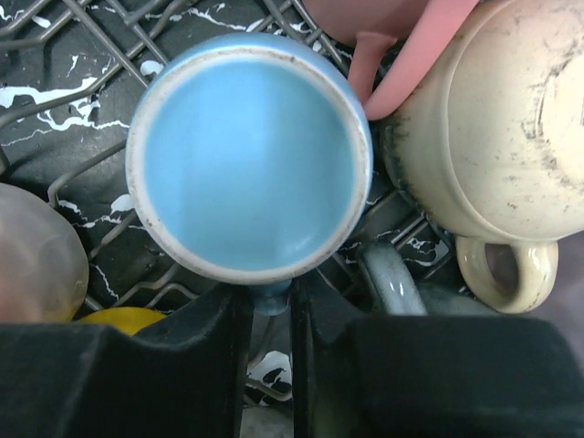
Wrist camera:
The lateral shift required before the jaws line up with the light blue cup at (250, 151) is 0.2 centimeters left.
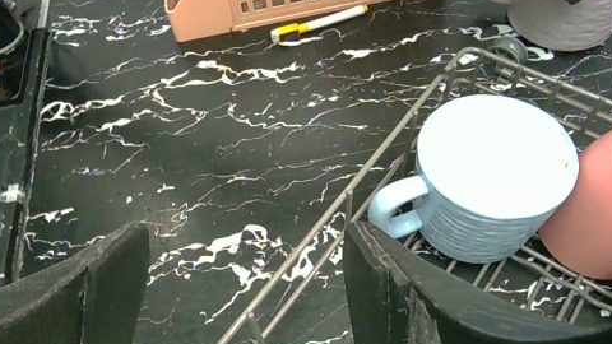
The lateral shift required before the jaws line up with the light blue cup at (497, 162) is 15.5 centimeters right.
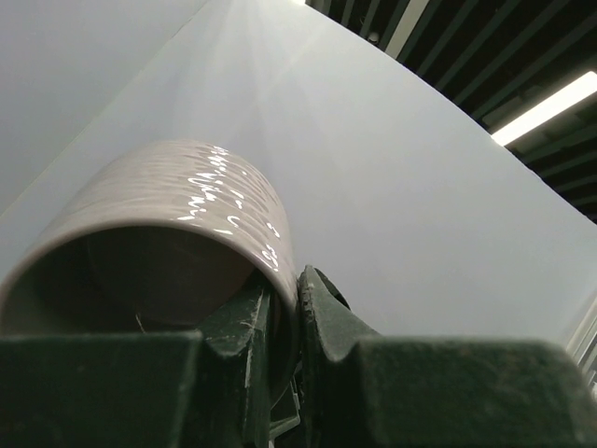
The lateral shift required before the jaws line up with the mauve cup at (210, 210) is 2.3 centimeters left.
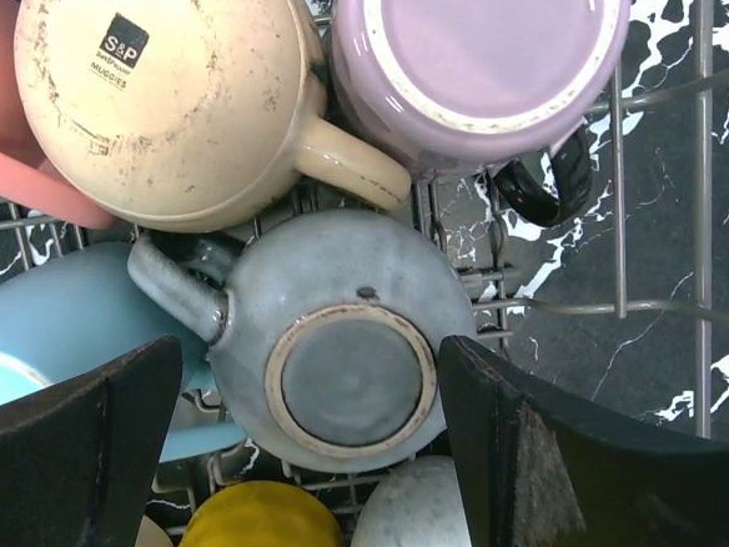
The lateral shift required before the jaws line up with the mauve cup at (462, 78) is 4.3 centimeters right.
